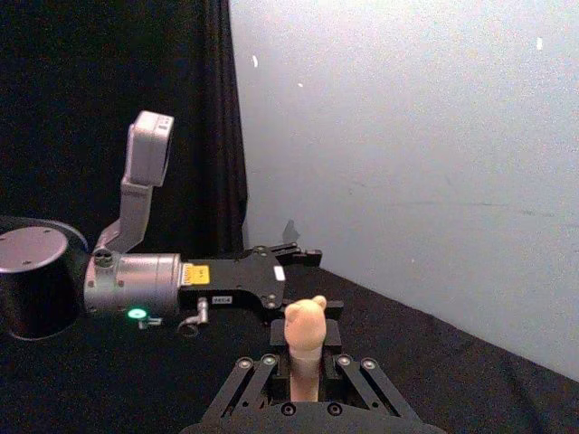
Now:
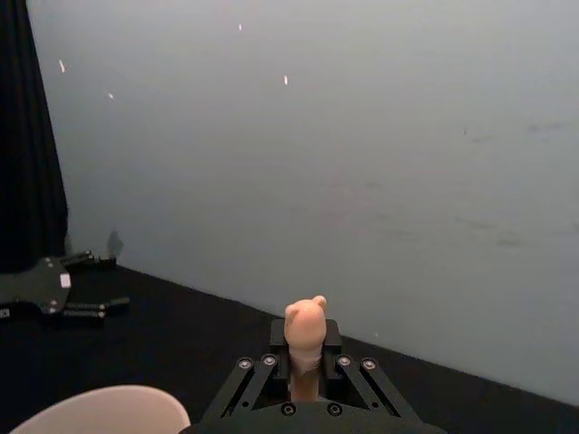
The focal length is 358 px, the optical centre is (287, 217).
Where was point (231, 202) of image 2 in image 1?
[433, 198]
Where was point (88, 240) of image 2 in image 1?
[265, 227]
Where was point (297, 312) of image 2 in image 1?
moved
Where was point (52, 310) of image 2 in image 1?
[271, 305]
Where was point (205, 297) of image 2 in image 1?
[391, 301]
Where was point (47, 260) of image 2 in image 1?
[260, 249]
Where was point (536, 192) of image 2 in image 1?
out of view
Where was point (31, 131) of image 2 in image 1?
[224, 124]
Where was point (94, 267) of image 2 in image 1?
[300, 260]
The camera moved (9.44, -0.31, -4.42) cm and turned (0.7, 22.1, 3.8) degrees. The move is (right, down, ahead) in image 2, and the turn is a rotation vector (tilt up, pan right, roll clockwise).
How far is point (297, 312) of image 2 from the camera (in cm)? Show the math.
Match in image 1: it moved, so can't triangulate
Depth ≈ 13.9 cm
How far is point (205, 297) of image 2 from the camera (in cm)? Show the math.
Match in image 1: (391, 301)
Lens distortion: small
With the camera's turn undone = (391, 301) rotated by (-0.7, -22.1, -3.8) degrees = (255, 300)
Disparity in x = 255 - 205 = 50 px
Pixels from centre = 255 - 287 = -32 px
Depth = (focal length · move right - pixels from centre · move ahead) / disparity = (358 · 9.44 - (-32) · (-4.42)) / 50 = (3379.52 - 141.44) / 50 = 3238.08 / 50 = 64.8 cm
